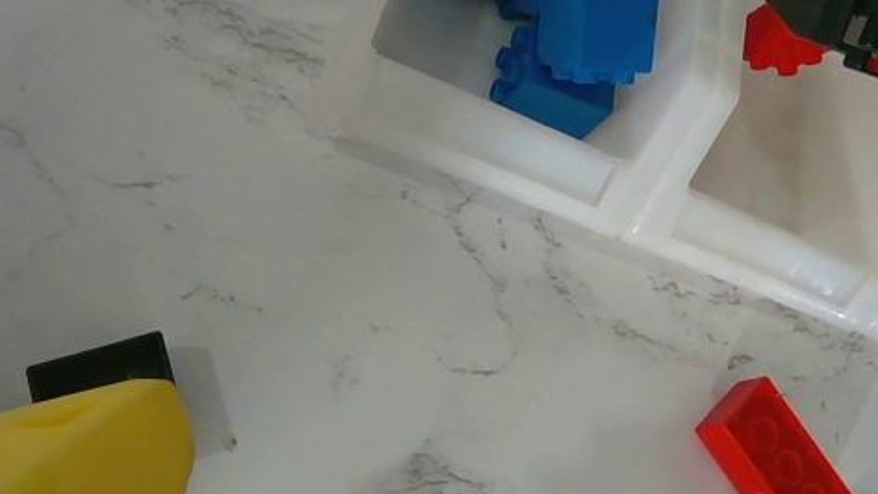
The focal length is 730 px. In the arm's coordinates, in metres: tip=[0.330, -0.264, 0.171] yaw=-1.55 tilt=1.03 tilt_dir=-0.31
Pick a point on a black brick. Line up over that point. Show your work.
Black brick: pixel (103, 364)
Going straight down, the gripper lands at: (315, 479)
Offset right in the image ≈ -0.063 m
Offset up in the image ≈ 0.025 m
Image right, in the arm's axes = (cos(yaw), sin(yaw)) = (cos(-1.55), sin(-1.55)) = (0.021, -1.000)
Image up, in the arm's axes = (-sin(yaw), cos(yaw)) = (1.000, 0.021)
Move = offset right × image right + offset up × image up = -0.063 × (0.021, -1.000) + 0.025 × (1.000, 0.021) = (0.024, 0.064) m
Goal = tip + move = (0.330, -0.264) + (0.024, 0.064) = (0.354, -0.200) m
Length of the move = √(0.024² + 0.064²) = 0.068 m
Lined up already (within 0.02 m)? 0.068 ≥ 0.02, so no
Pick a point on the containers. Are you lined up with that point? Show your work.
Containers: pixel (652, 192)
Going straight down, the gripper lands at: (315, 479)
Offset right in the image ≈ 0.097 m
Offset up in the image ≈ 0.100 m
Image right, in the arm's axes = (cos(yaw), sin(yaw)) = (cos(-1.55), sin(-1.55)) = (0.021, -1.000)
Image up, in the arm's axes = (-sin(yaw), cos(yaw)) = (1.000, 0.021)
Move = offset right × image right + offset up × image up = 0.097 × (0.021, -1.000) + 0.100 × (1.000, 0.021) = (0.102, -0.095) m
Goal = tip + move = (0.330, -0.264) + (0.102, -0.095) = (0.432, -0.359) m
Length of the move = √(0.102² + (-0.095)²) = 0.139 m
Lined up (within 0.02 m)? 0.139 ≥ 0.02, so no
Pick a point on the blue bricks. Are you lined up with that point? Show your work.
Blue bricks: pixel (550, 15)
Going straight down, the gripper lands at: (315, 479)
Offset right in the image ≈ 0.050 m
Offset up in the image ≈ 0.156 m
Image right, in the arm's axes = (cos(yaw), sin(yaw)) = (cos(-1.55), sin(-1.55)) = (0.021, -1.000)
Image up, in the arm's axes = (-sin(yaw), cos(yaw)) = (1.000, 0.021)
Move = offset right × image right + offset up × image up = 0.050 × (0.021, -1.000) + 0.156 × (1.000, 0.021) = (0.157, -0.047) m
Goal = tip + move = (0.330, -0.264) + (0.157, -0.047) = (0.487, -0.311) m
Length of the move = √(0.157² + (-0.047)²) = 0.164 m
Lined up (within 0.02 m)? 0.164 ≥ 0.02, so no
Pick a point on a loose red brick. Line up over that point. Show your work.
Loose red brick: pixel (776, 468)
Going straight down, the gripper lands at: (315, 479)
Offset right in the image ≈ 0.168 m
Offset up in the image ≈ 0.009 m
Image right, in the arm's axes = (cos(yaw), sin(yaw)) = (cos(-1.55), sin(-1.55)) = (0.021, -1.000)
Image up, in the arm's axes = (-sin(yaw), cos(yaw)) = (1.000, 0.021)
Move = offset right × image right + offset up × image up = 0.168 × (0.021, -1.000) + 0.009 × (1.000, 0.021) = (0.013, -0.168) m
Goal = tip + move = (0.330, -0.264) + (0.013, -0.168) = (0.343, -0.432) m
Length of the move = √(0.013² + (-0.168)²) = 0.169 m
Lined up already (within 0.02 m)? 0.169 ≥ 0.02, so no
